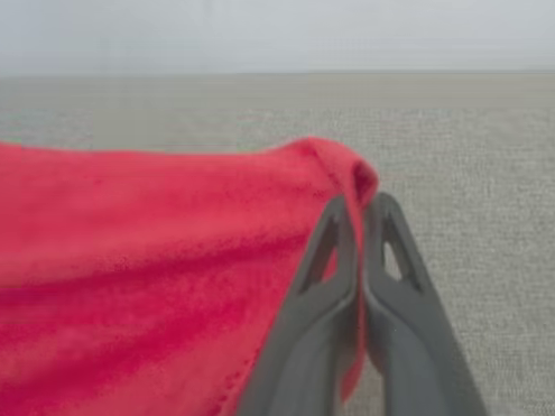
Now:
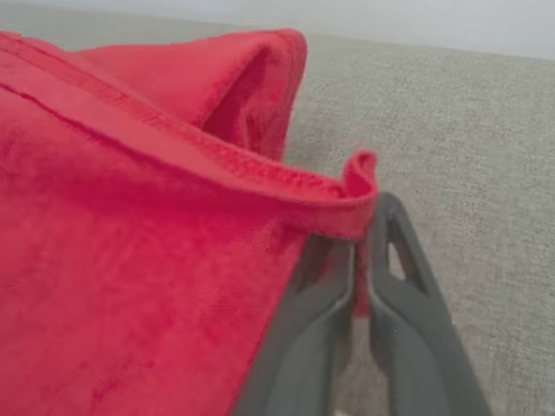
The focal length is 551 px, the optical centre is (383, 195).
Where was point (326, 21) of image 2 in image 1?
[134, 62]
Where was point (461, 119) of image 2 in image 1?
[234, 137]
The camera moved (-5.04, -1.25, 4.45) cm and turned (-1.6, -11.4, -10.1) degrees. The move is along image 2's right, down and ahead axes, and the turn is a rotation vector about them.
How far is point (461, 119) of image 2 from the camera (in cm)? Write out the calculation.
Match in image 1: (234, 137)
Lens distortion: small
Without the rotation = (234, 137) rotated by (1.6, 11.4, 10.1) degrees = (360, 108)
Shift in x = 360 − 461 = -101 px
Pixels from centre = 360 − 383 = -23 px
Depth = (focal length × move right − pixels from centre × move ahead) ÷ shift = (551 × (-5.04) − (-23) × 4.45) ÷ (-101) = (-2777.04 − (-102.35)) ÷ (-101) = -2674.69 ÷ (-101) = 26.5 cm
